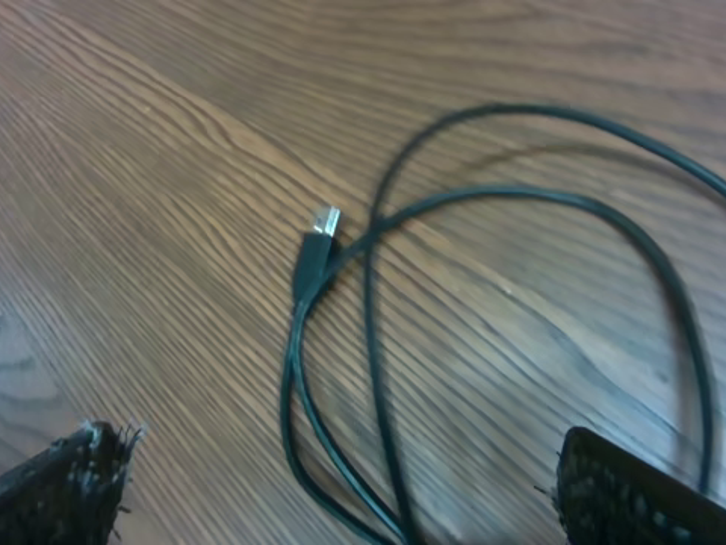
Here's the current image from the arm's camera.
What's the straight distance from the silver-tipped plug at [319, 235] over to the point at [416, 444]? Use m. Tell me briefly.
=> The distance separating the silver-tipped plug at [319, 235] and the point at [416, 444] is roughly 0.092 m.
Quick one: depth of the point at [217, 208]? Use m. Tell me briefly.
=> In this image, the depth of the point at [217, 208] is roughly 0.245 m.
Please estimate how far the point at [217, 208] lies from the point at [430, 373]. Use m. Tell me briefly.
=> The distance of the point at [217, 208] from the point at [430, 373] is about 0.135 m.
